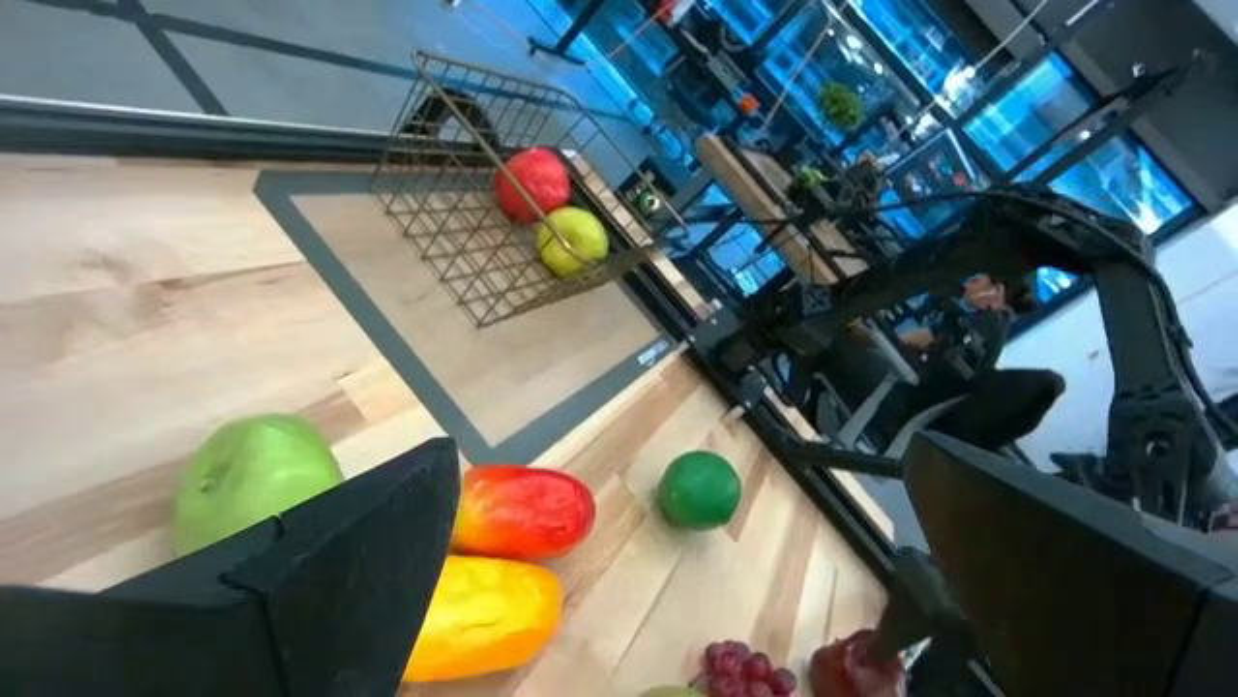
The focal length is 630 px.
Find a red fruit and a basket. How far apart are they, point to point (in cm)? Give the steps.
Red fruit: pixel (534, 165), depth ~ 65.4 cm
Basket: pixel (484, 252), depth ~ 62.1 cm
Offset in the image plane ~ 10.6 cm
Depth offset = 65.4 - 62.1 = 3.3 cm
Straight-line distance = sqrt(offset in the image plane**2 + depth offset**2) = sqrt(10.6**2 + 3.3**2) = 11.1 cm
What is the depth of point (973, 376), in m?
2.072
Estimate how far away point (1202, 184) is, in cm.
364.1
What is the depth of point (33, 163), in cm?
34.5
